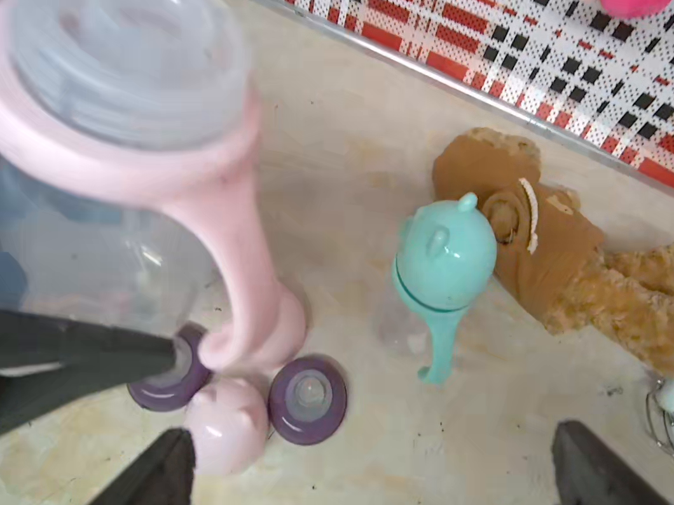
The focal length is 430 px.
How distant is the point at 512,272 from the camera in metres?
0.414

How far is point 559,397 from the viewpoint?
0.420 metres

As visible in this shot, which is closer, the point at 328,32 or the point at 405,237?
the point at 405,237

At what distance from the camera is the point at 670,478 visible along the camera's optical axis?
1.305 ft

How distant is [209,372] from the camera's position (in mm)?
388

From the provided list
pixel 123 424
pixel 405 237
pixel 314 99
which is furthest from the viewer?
pixel 314 99

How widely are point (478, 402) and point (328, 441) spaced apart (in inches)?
5.76

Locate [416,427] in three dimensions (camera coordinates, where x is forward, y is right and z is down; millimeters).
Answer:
(395, 74, 146)

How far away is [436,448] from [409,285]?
167mm

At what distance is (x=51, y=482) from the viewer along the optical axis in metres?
0.351

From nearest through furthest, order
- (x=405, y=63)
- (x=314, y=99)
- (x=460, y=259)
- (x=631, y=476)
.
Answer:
(x=631, y=476), (x=460, y=259), (x=314, y=99), (x=405, y=63)

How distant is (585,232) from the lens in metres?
0.400

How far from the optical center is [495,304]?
460 mm

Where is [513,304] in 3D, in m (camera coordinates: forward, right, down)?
(0.462, 0.196, 0.052)

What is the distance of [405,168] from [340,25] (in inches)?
12.08

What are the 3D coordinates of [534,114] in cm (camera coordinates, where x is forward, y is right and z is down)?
(63.6, 31.1, -20.4)

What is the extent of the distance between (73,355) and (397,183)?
16.90 inches

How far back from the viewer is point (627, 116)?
1.903 ft

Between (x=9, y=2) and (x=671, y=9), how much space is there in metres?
0.636

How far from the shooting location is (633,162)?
2.012ft

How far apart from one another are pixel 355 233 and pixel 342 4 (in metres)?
0.393

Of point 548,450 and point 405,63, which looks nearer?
point 548,450

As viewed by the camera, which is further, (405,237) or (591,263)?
(591,263)
